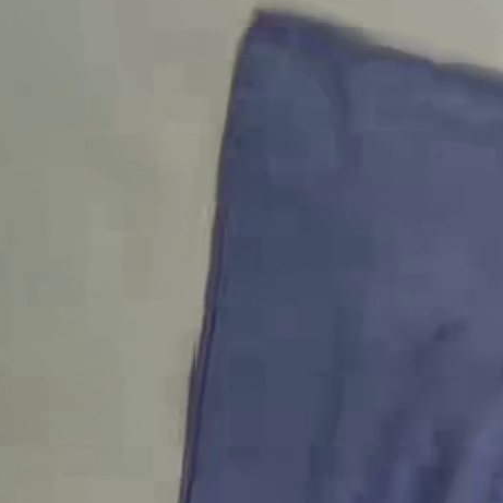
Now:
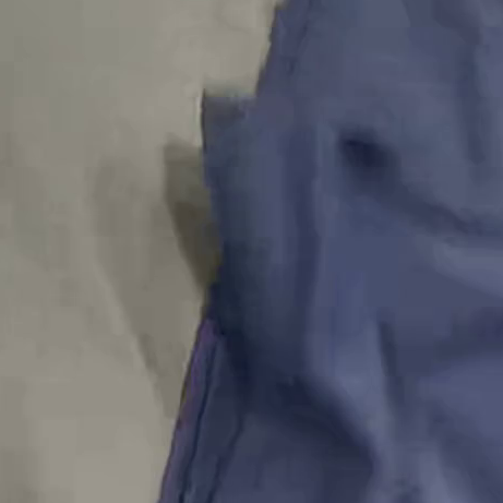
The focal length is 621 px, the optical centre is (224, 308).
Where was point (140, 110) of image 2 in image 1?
[169, 123]
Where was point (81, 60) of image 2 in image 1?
[131, 102]
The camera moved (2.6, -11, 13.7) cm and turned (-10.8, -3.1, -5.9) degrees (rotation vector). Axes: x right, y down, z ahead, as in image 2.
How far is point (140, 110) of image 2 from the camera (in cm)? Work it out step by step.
Same point in image 1: (169, 123)
Lens distortion: too large to triangulate
Estimated depth ≈ 18.2 cm
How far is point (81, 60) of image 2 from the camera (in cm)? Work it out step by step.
Same point in image 1: (131, 102)
Lens distortion: too large to triangulate
Estimated depth ≈ 19.0 cm
